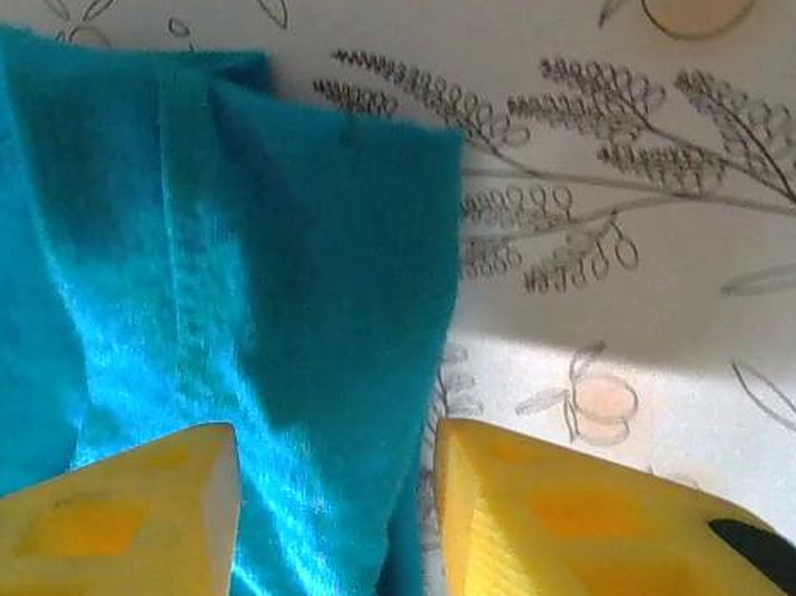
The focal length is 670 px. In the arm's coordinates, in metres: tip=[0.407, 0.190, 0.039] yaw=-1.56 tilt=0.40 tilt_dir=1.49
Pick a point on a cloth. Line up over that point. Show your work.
Cloth: at (132, 247)
Going straight down, the gripper lands at: (369, 394)
Error right in the picture ≈ -0.038 m
Error up in the picture ≈ 0.021 m
Picture right, in the arm's axes = (cos(yaw), sin(yaw)) = (cos(-1.56), sin(-1.56)) = (0.011, -1.000)
Picture up, in the arm's axes = (-sin(yaw), cos(yaw)) = (1.000, 0.011)
Move = error right * picture right + error up * picture up = -0.038 * (0.011, -1.000) + 0.021 * (1.000, 0.011) = (0.021, 0.038) m
Target = tip + move = (0.407, 0.190) + (0.021, 0.038) = (0.428, 0.228) m
Distance to move = sqrt(0.021^2 + 0.038^2) = 0.043 m
Lined up before moving (within 0.02 m)? 0.043 >= 0.02, so no
